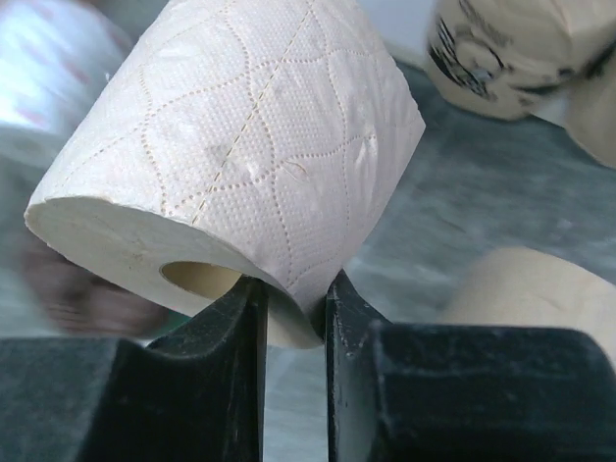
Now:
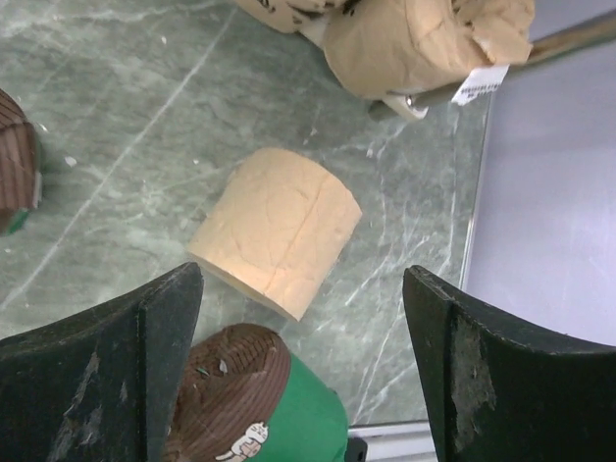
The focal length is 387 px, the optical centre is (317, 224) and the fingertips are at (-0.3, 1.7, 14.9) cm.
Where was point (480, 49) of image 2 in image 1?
out of view
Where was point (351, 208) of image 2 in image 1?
out of view
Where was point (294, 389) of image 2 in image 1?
out of view
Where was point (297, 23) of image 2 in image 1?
[527, 104]
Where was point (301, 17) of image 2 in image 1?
[530, 96]
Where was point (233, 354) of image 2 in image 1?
out of view
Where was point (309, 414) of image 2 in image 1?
out of view
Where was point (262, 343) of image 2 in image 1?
out of view
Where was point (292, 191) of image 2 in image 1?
[538, 301]
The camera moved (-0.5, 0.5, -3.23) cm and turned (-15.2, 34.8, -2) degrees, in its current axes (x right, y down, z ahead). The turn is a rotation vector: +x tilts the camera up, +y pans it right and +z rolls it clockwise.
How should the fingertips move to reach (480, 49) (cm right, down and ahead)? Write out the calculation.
In image 1: out of view, so can't triangulate
Depth by eye ~ 26.3 cm
Right of the camera ~ 11.2 cm
Down from the camera ~ -12.1 cm
From the fingertips = (right, down, depth) - fingertips = (11.2, -12.1, 26.3) - (-0.3, 1.7, 14.9) = (11.5, -13.8, 11.4) cm
Is that point where the fingertips would close? no
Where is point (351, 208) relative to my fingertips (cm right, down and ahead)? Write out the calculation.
In image 1: out of view, so can't triangulate
Depth by eye ~ 31.3 cm
Right of the camera = (x - centre x) * depth / focal length = (351 - 317) * 31.3 / 387 = 2.7 cm
Down from the camera = (y - centre y) * depth / focal length = (208 - 224) * 31.3 / 387 = -1.3 cm
From the fingertips = (right, down, depth) - fingertips = (2.7, -1.3, 31.3) - (-0.3, 1.7, 14.9) = (3.0, -3.0, 16.4) cm
Is that point where the fingertips would close? no
